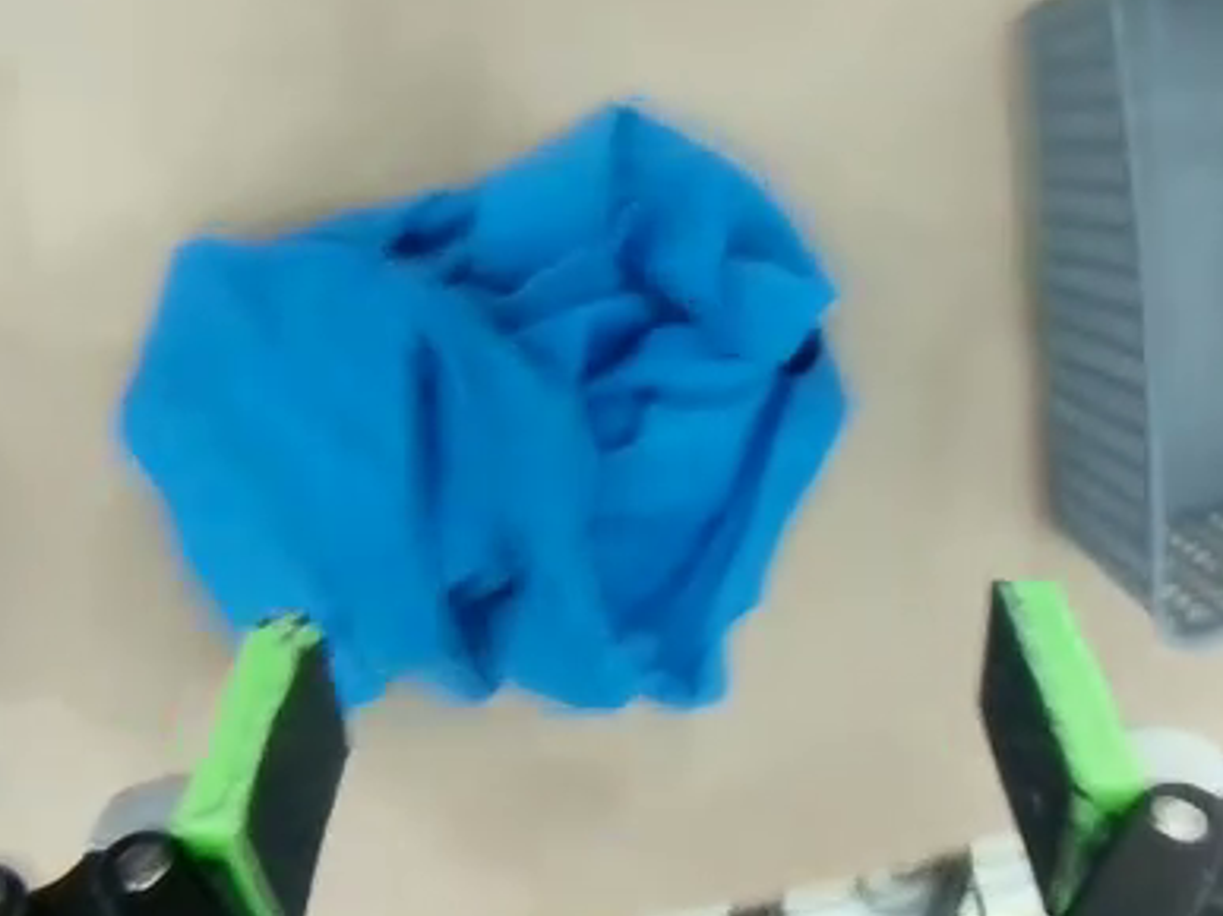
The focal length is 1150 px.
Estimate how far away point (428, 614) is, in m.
0.390
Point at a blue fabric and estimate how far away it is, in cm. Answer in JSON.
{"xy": [504, 424], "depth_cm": 38.9}
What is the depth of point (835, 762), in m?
0.591
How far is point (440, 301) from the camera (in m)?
0.409
